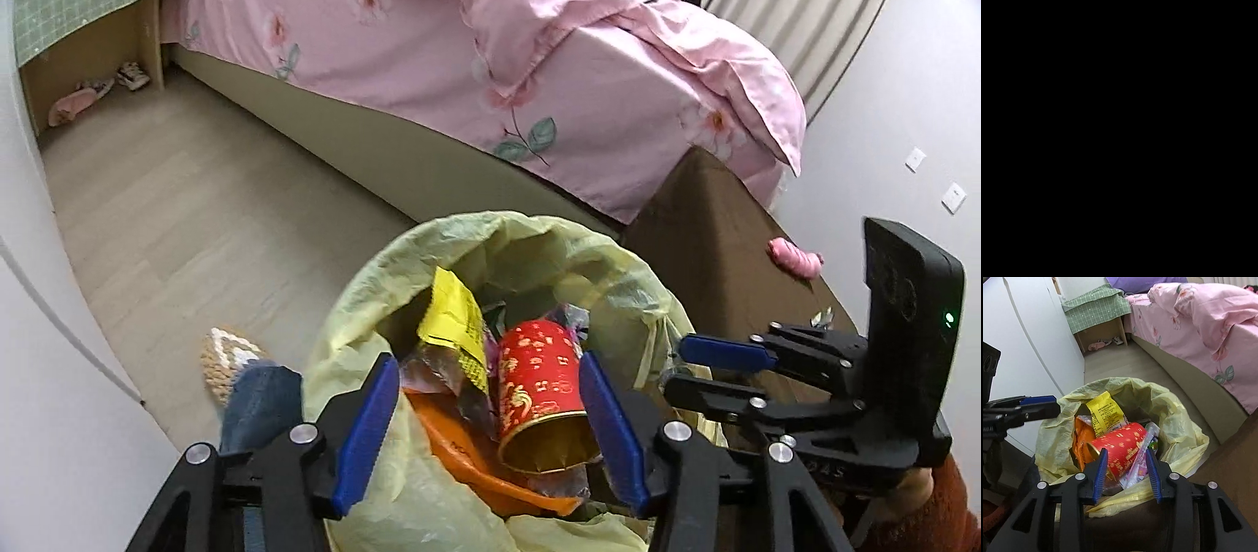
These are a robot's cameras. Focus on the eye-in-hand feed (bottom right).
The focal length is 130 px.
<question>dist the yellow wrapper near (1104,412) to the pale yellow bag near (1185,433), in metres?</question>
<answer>0.135 metres</answer>
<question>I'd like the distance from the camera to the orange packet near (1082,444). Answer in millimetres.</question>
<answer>215 millimetres</answer>
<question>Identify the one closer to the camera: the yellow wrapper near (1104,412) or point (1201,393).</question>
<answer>the yellow wrapper near (1104,412)</answer>
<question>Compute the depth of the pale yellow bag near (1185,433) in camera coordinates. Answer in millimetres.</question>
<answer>130 millimetres</answer>
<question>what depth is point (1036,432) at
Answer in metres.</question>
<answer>0.334 metres</answer>
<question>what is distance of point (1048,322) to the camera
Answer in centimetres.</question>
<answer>56.4 centimetres</answer>
